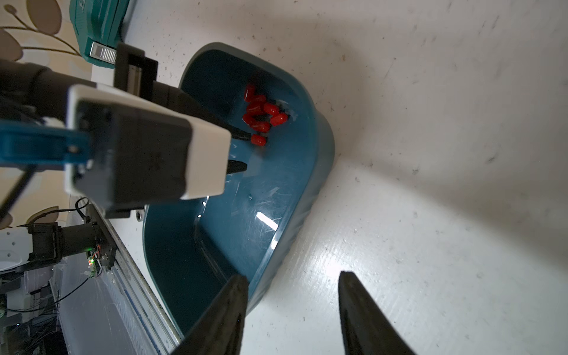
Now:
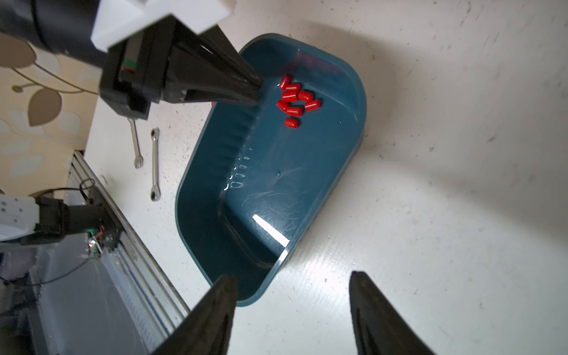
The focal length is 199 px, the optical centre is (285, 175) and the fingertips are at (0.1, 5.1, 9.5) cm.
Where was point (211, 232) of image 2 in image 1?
[186, 259]
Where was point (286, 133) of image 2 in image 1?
[254, 152]
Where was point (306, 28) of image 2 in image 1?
[269, 27]
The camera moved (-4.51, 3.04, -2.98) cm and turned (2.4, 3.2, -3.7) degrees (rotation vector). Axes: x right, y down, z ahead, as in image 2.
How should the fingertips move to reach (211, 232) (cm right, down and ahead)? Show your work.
In image 1: (186, 259)
Lens distortion: small
Corrected for the turn = (186, 259) rotated by (-2.4, -3.2, 3.7) degrees = (164, 265)
Disparity in x = 164 - 211 = -47 px
Pixels from centre = 164 - 285 = -121 px
Depth = (focal length × move right - pixels from centre × move ahead) / disparity = (199 × (-4.51) - (-121) × (-2.98)) / (-47) = (-897.49 - 360.58) / (-47) = -1258.07 / (-47) = 26.8 cm
Right of the camera ≈ -10.0 cm
Down from the camera ≈ 7.2 cm
From the fingertips = (right, down, depth) - fingertips = (-10.0, 7.2, 26.8) - (0.1, 5.1, 9.5) = (-10.1, 2.1, 17.3) cm
Between the fingers? no
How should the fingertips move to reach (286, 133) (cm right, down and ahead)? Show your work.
In image 1: (254, 152)
Lens distortion: small
Corrected for the turn = (254, 152) rotated by (-2.4, -3.2, 3.7) degrees = (244, 158)
Disparity in x = 244 - 286 = -42 px
Pixels from centre = 244 - 285 = -41 px
Depth = (focal length × move right - pixels from centre × move ahead) / disparity = (199 × (-4.51) - (-41) × (-2.98)) / (-42) = (-897.49 - 122.18) / (-42) = -1019.67 / (-42) = 24.3 cm
Right of the camera ≈ 0.1 cm
Down from the camera ≈ -4.7 cm
From the fingertips = (right, down, depth) - fingertips = (0.1, -4.7, 24.3) - (0.1, 5.1, 9.5) = (0.0, -9.8, 14.8) cm
Between the fingers? no
